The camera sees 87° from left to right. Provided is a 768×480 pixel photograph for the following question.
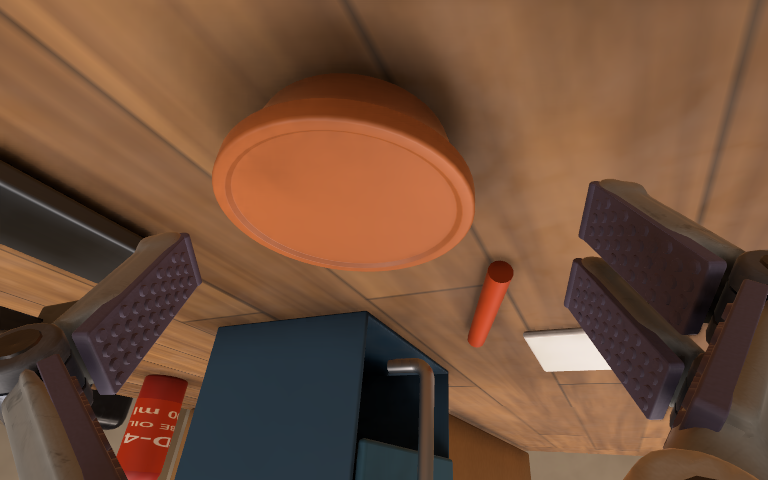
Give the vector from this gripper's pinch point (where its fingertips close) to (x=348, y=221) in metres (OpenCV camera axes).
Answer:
(-0.015, -0.012, 0.043)

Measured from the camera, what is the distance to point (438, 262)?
0.270 metres

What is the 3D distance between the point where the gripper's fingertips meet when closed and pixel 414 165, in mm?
32

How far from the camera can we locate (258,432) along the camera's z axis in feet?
1.128

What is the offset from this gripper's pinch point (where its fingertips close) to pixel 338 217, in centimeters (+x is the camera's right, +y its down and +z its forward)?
(-2.0, -1.3, 4.1)

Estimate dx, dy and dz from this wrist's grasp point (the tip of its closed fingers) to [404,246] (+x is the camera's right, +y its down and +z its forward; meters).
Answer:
(0.009, -0.001, 0.057)

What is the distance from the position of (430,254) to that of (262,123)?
0.096 meters

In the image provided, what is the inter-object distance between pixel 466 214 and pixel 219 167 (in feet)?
0.306

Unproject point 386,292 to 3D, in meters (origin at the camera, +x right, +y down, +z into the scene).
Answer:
(0.002, 0.041, 0.319)

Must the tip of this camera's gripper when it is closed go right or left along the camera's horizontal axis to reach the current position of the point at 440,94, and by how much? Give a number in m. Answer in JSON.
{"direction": "right", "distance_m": 0.021}

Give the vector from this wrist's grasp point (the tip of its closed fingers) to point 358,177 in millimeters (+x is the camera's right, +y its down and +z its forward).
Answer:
(-10, -26, 17)

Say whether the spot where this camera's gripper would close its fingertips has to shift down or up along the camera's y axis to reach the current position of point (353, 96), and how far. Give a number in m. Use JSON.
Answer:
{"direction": "up", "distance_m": 0.051}

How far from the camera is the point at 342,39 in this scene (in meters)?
0.137

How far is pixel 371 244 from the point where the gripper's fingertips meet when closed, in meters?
0.059

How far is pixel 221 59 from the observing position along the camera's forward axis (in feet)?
0.484

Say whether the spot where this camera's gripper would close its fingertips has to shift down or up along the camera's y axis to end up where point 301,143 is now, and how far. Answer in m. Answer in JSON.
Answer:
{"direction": "up", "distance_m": 0.035}

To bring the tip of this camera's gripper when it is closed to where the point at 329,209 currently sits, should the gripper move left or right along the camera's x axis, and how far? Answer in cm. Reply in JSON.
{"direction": "left", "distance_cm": 2.3}

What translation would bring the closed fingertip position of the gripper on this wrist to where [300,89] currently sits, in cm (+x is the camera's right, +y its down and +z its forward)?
(-3.0, -5.6, 1.2)

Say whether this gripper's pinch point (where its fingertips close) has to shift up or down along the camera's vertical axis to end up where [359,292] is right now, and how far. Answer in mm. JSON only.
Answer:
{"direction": "down", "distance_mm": 38}

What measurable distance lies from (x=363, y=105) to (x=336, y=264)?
0.324ft
